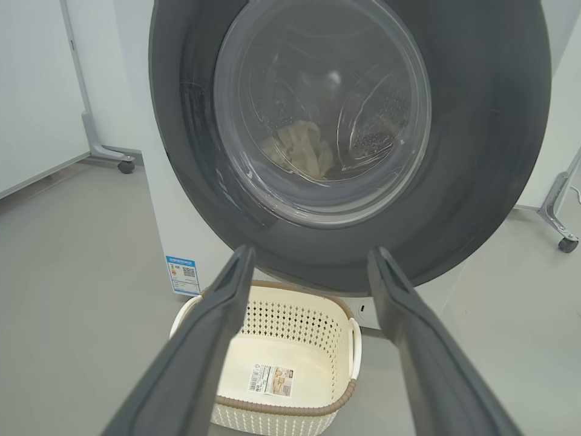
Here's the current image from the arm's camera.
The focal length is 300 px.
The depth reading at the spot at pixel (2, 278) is 29.7 inches.
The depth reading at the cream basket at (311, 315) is 23.0 inches.
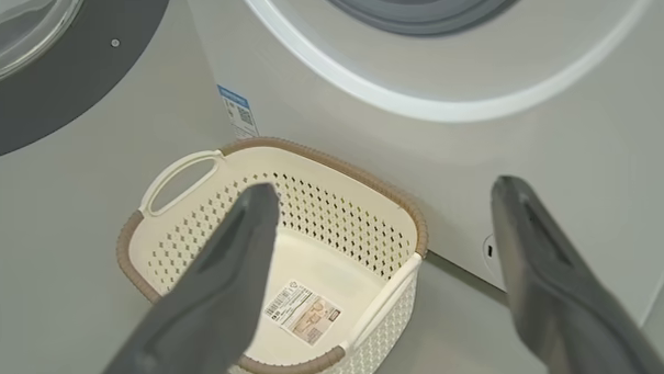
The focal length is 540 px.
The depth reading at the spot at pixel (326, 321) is 24.3 inches.
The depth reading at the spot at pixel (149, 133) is 35.9 inches.
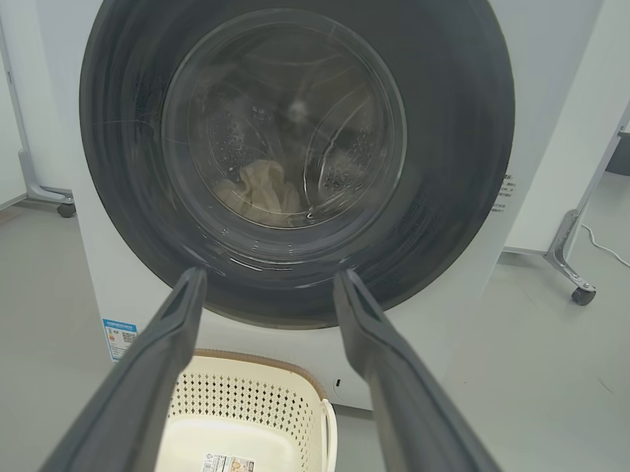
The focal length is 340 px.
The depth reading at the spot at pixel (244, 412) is 21.9 inches.
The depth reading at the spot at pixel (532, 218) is 44.6 inches.
